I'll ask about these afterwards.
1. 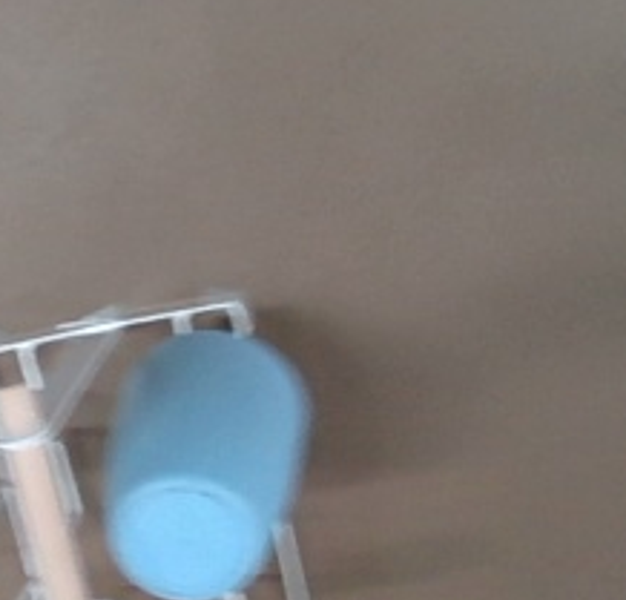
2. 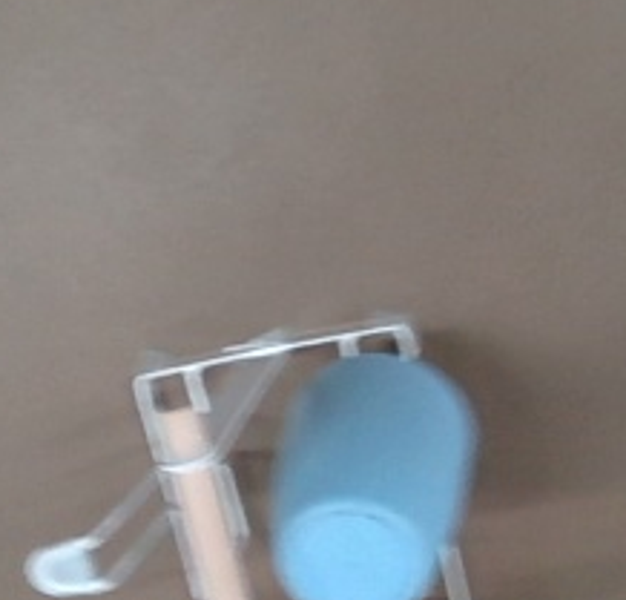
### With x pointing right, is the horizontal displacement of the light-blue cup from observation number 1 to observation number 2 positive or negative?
positive

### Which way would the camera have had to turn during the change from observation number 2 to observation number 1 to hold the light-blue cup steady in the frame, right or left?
left

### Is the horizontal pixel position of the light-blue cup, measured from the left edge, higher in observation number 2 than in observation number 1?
yes

